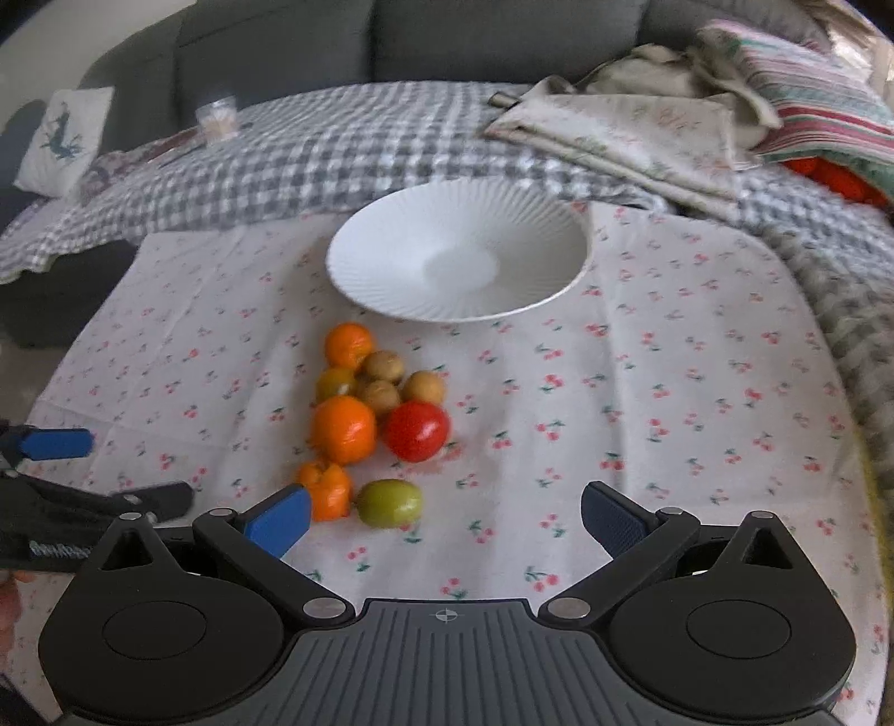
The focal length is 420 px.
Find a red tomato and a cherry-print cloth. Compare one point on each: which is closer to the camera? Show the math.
Red tomato: at (417, 427), depth ≈ 23.1 cm
Cherry-print cloth: at (681, 379), depth ≈ 26.5 cm
Depths: 23.1 < 26.5
Closer: red tomato
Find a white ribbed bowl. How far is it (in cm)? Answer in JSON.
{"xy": [464, 251], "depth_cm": 36.7}
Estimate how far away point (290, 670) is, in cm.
4.2
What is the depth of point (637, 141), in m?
0.429
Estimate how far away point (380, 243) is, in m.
0.354
